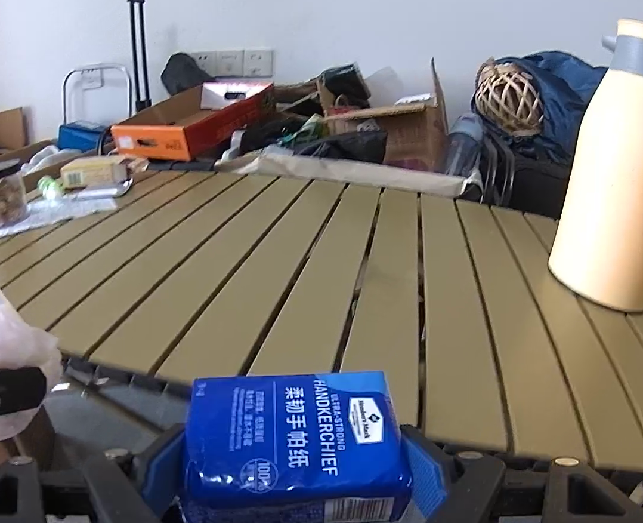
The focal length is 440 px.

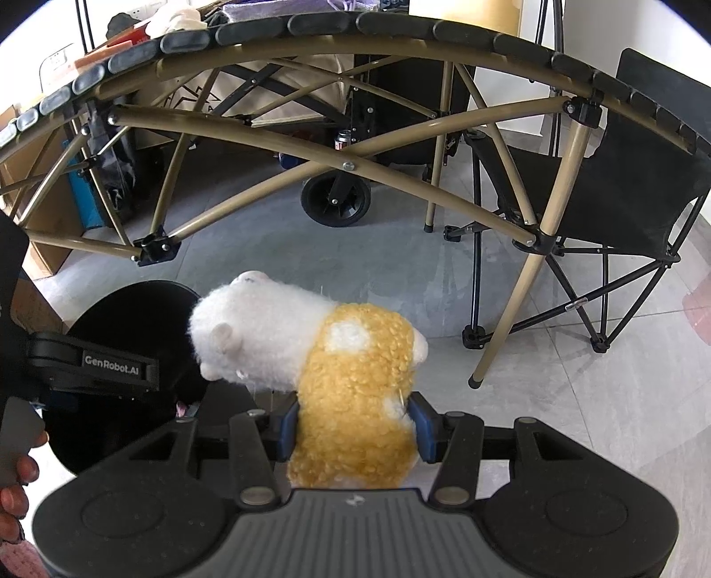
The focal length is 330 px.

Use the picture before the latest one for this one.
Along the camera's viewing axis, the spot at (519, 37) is 104.6 cm out.
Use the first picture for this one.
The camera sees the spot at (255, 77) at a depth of 124.8 cm.
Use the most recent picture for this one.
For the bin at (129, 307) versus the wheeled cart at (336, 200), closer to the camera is the bin.
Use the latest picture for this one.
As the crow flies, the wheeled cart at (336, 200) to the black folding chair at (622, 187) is 62.0 cm.
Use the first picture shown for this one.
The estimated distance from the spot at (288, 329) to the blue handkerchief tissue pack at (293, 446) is 22.2 cm.
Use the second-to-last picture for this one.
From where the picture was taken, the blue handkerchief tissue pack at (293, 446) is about 11.6 cm away.
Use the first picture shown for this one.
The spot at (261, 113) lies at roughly 100.9 cm from the camera.
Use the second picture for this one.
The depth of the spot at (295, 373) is 13.8 cm.
